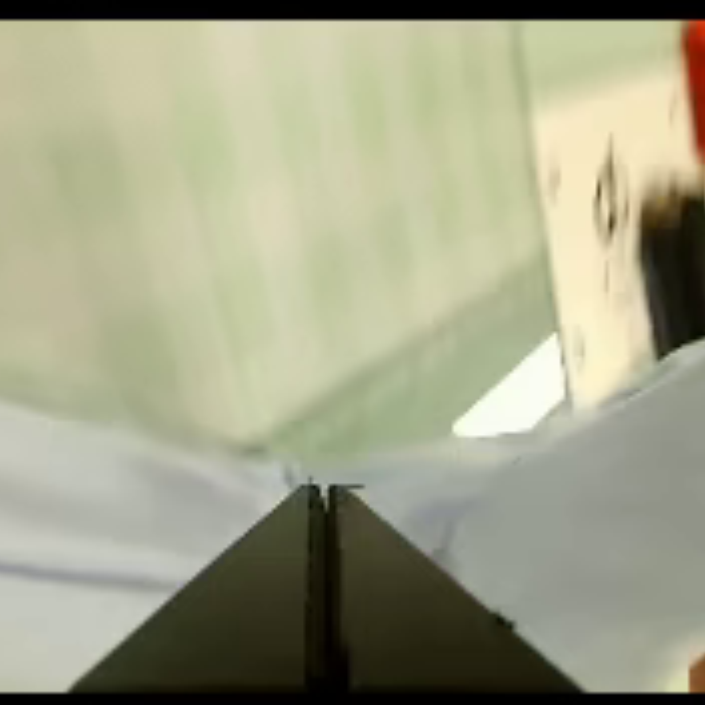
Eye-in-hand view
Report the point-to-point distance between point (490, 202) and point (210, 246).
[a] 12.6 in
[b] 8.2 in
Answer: a
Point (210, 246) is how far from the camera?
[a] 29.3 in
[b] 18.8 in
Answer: b
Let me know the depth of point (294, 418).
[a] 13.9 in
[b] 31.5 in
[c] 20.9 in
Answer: c
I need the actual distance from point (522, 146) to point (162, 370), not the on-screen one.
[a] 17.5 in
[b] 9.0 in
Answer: a
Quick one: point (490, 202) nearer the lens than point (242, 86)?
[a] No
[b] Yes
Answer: a
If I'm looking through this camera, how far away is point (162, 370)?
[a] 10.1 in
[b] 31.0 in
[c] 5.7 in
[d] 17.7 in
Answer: d
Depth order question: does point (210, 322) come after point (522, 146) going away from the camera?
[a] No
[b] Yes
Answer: a
